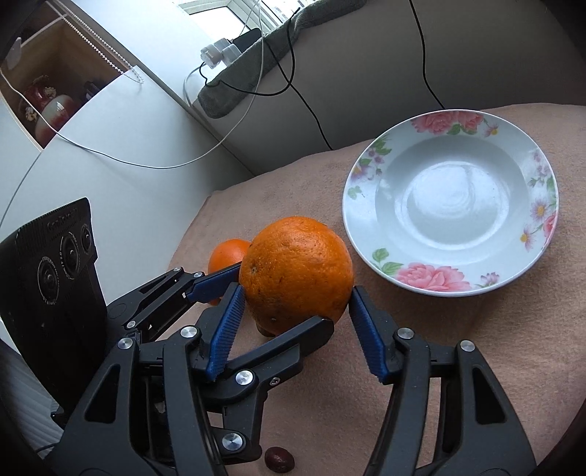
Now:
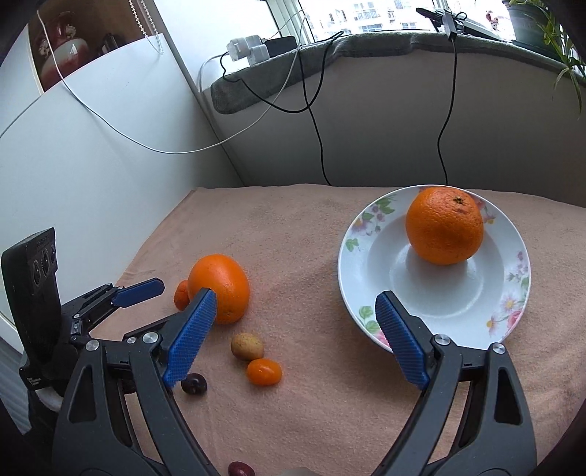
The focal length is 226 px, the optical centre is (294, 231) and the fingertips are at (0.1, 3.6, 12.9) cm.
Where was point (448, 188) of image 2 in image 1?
[440, 112]
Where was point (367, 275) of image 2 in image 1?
[377, 217]
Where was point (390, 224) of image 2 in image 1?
[391, 164]
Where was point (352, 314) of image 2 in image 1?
[365, 259]
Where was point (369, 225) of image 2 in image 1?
[369, 170]
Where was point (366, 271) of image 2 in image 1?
[375, 213]
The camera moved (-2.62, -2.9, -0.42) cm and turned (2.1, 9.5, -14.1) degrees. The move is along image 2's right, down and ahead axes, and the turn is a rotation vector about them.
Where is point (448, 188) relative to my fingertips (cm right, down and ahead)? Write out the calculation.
Match in image 1: (440, 112)
Lens distortion: too large to triangulate
Depth ≈ 16.3 cm
Right of the camera ≈ 13.6 cm
Down from the camera ≈ -3.7 cm
Offset = (right, down, depth) - fingertips = (13.6, -3.7, 16.3) - (0.1, 3.6, 12.9) = (13.5, -7.3, 3.4) cm
Between the fingers? no
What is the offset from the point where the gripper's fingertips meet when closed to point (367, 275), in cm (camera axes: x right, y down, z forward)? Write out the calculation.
Match in image 1: (377, 217)
Lens distortion: small
Corrected for the turn = (377, 217) rotated by (-2.1, -9.5, 14.1) degrees = (337, 241)
Parallax in y = 241 - 275 = -34 px
Pixels from centre = 241 - 231 = 10 px
Depth = (focal length × move down - pixels from centre × move ahead) / parallax = (226 × (-2.9) - 10 × (-0.42)) / (-34) = (-655.4 - (-4.2)) / (-34) = -651.2 / (-34) = 19.2 cm
Right of the camera ≈ 6.5 cm
Down from the camera ≈ 3.9 cm
Offset = (right, down, depth) - fingertips = (6.5, 3.9, 19.2) - (0.1, 3.6, 12.9) = (6.4, 0.3, 6.3) cm
Between the fingers? no
